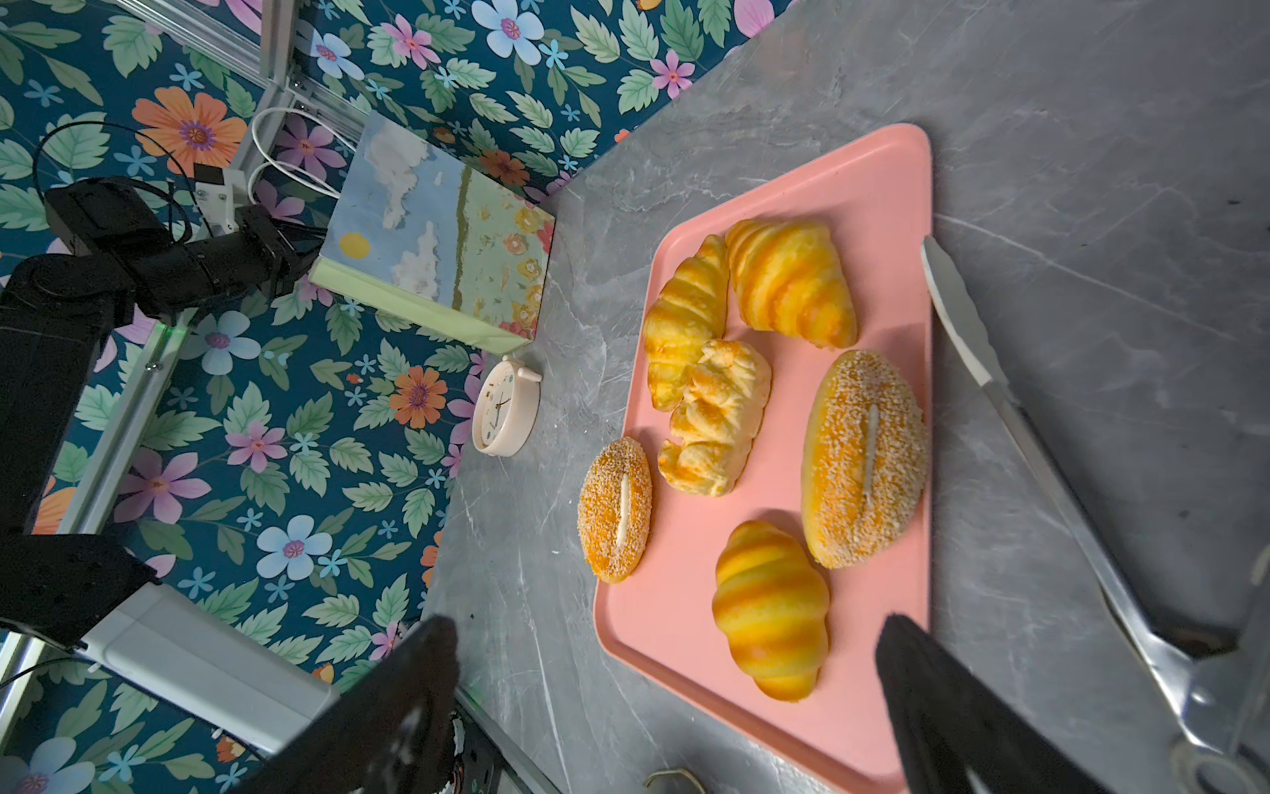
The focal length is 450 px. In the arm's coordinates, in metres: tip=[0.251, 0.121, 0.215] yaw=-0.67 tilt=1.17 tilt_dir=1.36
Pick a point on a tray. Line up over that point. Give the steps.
Tray: at (880, 206)
Going straight down, the gripper lands at: (961, 641)
Error right in the image ≈ 0.028 m, ignoring height (the point only appears left of the landing spot because of the viewpoint)
Error up in the image ≈ 0.251 m
Image right, in the arm's axes = (cos(yaw), sin(yaw)) = (cos(-0.67), sin(-0.67)) = (0.784, -0.621)
Image up, in the arm's axes = (-sin(yaw), cos(yaw)) = (0.621, 0.784)
Move = error right * image right + error up * image up = 0.028 * (0.784, -0.621) + 0.251 * (0.621, 0.784) = (0.178, 0.179) m
Target = tip + move = (0.251, 0.121) + (0.178, 0.179) = (0.429, 0.300) m
Length of the move = sqrt(0.178^2 + 0.179^2) = 0.252 m
Already lined up (within 0.02 m)? 0.252 >= 0.02, so no
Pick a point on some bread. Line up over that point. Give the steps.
Bread: at (718, 419)
Going straight down, the gripper lands at: (961, 641)
Error right in the image ≈ -0.099 m
Error up in the image ≈ 0.130 m
Image right, in the arm's axes = (cos(yaw), sin(yaw)) = (cos(-0.67), sin(-0.67)) = (0.784, -0.621)
Image up, in the arm's axes = (-sin(yaw), cos(yaw)) = (0.621, 0.784)
Move = error right * image right + error up * image up = -0.099 * (0.784, -0.621) + 0.130 * (0.621, 0.784) = (0.003, 0.163) m
Target = tip + move = (0.251, 0.121) + (0.003, 0.163) = (0.254, 0.284) m
Length of the move = sqrt(0.003^2 + 0.163^2) = 0.163 m
Already lined up (within 0.02 m)? 0.163 >= 0.02, so no
